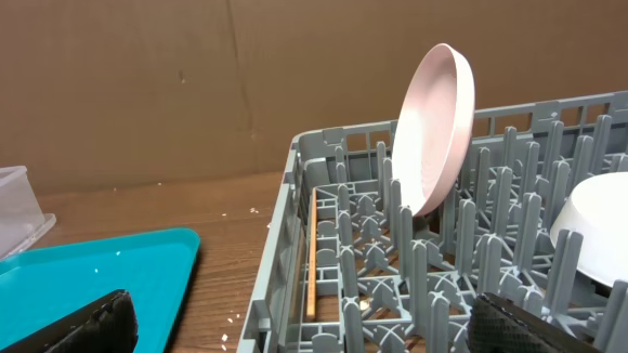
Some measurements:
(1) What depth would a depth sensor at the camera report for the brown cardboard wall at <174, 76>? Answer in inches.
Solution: Around 22.9 inches.
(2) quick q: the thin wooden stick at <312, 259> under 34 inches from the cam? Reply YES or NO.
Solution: YES
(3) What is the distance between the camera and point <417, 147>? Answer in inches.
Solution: That's 17.7 inches.
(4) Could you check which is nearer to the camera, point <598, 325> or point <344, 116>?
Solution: Point <598, 325> is closest.
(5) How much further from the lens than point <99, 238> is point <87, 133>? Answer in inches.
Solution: Roughly 4.9 inches farther from the camera.
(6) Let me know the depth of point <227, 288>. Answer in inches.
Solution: 14.8 inches or so.
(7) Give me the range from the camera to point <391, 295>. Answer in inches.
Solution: The depth is 12.0 inches.
